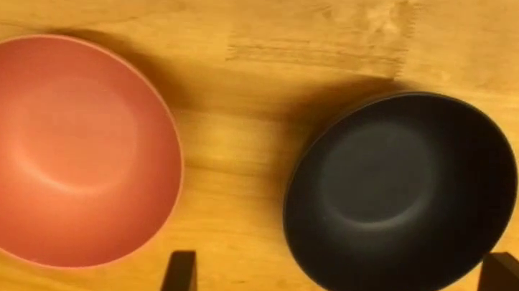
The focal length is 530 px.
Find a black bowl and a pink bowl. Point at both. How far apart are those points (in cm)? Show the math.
Black bowl: at (400, 199), depth ≈ 44.8 cm
Pink bowl: at (55, 148), depth ≈ 42.5 cm
Offset across the image ≈ 28.8 cm
Depth offset = 44.8 - 42.5 = 2.3 cm
Straight-line distance = sqrt(offset across the image^2 + depth offset^2) = sqrt(28.8^2 + 2.3^2) = 28.9 cm
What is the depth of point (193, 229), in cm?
46.2
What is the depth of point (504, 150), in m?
0.377
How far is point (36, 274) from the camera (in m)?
0.478
